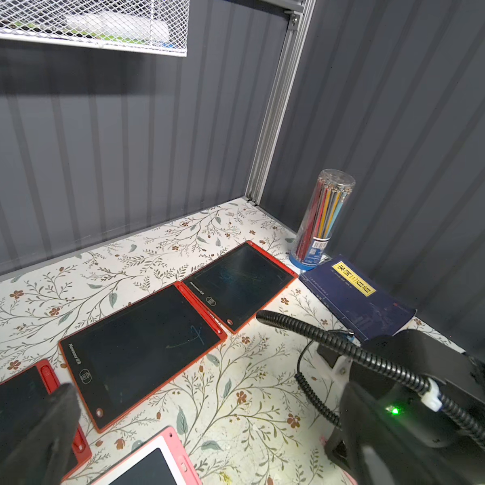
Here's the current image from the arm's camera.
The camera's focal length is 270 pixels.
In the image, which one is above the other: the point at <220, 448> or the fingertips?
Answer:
The fingertips appear above the point at <220, 448> in the image.
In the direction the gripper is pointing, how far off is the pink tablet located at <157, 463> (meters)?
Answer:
0.109 m more.
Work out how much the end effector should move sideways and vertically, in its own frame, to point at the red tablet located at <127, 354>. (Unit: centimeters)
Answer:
Go 11.6 cm left and 23.1 cm down.
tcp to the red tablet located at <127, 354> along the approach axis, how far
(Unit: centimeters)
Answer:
The red tablet located at <127, 354>: 22.5 cm.
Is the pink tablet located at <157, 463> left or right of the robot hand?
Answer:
Left, judging by the image.
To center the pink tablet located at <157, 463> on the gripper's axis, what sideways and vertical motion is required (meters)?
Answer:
You'd move 0.057 m left and 0.266 m down.
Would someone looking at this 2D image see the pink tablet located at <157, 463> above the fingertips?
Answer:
No.
